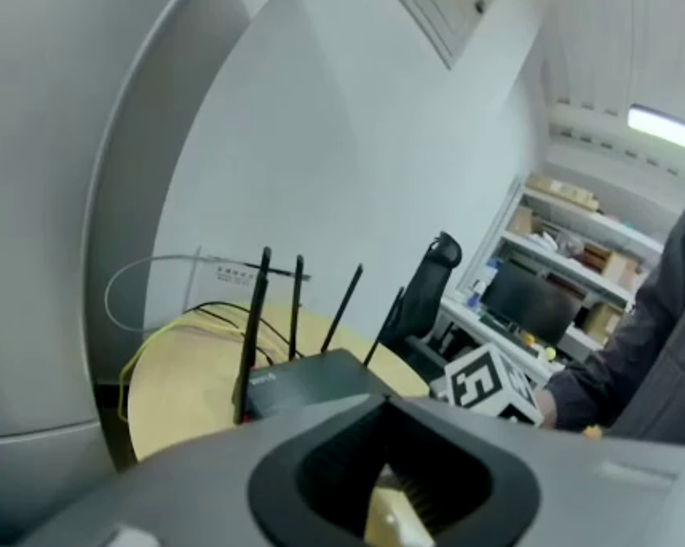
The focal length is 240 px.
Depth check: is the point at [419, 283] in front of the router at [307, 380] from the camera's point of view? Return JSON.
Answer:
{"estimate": false}
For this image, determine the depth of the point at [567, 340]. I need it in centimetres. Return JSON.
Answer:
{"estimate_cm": 154.3}
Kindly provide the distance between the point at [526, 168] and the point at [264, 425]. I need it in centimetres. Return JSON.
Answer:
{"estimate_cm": 238.0}
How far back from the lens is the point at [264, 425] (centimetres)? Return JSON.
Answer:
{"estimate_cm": 7.7}
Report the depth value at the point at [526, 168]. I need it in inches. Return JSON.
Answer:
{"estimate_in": 63.0}
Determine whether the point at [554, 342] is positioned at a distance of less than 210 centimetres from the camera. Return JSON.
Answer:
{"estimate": true}
